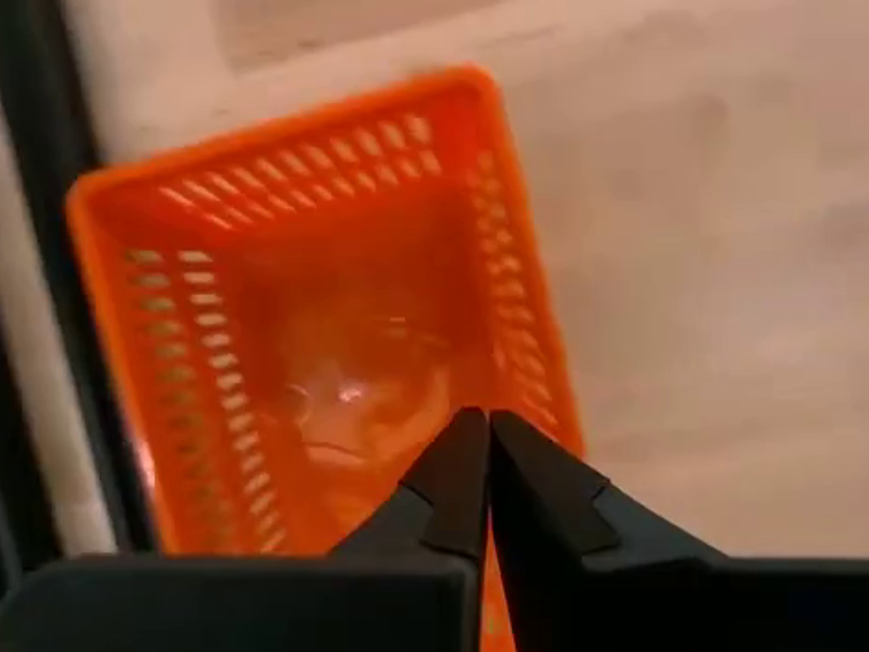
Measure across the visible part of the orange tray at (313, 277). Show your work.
Actual span ≈ 11.4 cm
Opposite edges: (118, 389), (539, 266)
Span in pixels = sqrt((539 - 118)^2 + (389 - 266)^2) = 439 px
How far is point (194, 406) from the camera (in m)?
0.180
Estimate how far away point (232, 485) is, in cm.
19.0
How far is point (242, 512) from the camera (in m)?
0.192
